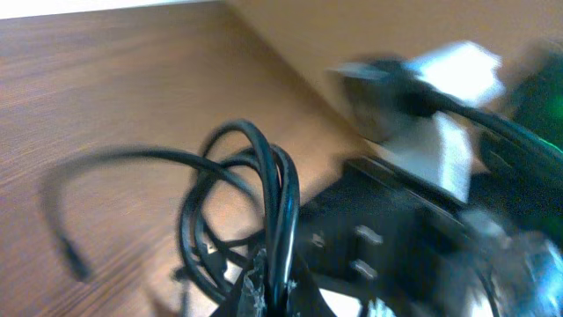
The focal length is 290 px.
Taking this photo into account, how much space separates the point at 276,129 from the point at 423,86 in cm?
52.3

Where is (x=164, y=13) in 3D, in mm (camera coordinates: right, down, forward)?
(-268, -331, 644)

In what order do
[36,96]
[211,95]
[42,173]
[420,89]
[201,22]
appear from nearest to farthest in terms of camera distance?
[420,89] < [42,173] < [36,96] < [211,95] < [201,22]

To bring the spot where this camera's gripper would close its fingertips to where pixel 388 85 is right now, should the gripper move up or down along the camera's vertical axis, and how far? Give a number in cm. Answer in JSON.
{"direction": "up", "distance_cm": 6.7}

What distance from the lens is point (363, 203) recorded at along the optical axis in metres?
0.14

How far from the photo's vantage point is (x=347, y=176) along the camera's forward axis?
166mm

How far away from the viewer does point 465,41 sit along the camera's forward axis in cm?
63.4

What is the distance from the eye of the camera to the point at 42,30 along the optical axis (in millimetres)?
454

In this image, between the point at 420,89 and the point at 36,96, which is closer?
the point at 420,89

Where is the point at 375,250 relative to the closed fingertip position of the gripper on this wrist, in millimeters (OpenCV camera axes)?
(48, 12, 48)

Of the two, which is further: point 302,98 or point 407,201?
point 302,98

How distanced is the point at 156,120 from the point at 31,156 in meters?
0.18

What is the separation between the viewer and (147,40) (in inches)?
22.48

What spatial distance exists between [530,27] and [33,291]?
91.0cm

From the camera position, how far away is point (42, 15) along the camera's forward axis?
0.47m

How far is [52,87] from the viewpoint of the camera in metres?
0.41

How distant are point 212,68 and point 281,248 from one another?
621mm

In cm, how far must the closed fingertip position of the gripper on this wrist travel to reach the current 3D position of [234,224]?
38.1

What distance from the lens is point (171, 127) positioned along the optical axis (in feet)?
1.62

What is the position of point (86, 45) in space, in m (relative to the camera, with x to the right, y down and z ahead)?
(-0.336, -0.195, 0.485)

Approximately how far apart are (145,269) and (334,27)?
0.69 metres

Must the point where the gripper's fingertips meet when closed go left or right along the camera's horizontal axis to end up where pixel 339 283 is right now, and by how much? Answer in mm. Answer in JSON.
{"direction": "right", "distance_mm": 31}

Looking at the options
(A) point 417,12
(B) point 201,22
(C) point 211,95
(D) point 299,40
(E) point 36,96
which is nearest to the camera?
(E) point 36,96

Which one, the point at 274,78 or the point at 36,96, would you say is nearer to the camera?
the point at 36,96

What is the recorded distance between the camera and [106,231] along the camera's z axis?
1.169 feet

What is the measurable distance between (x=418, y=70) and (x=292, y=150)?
0.51 m

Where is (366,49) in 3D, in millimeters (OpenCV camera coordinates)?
(218, -282, 734)
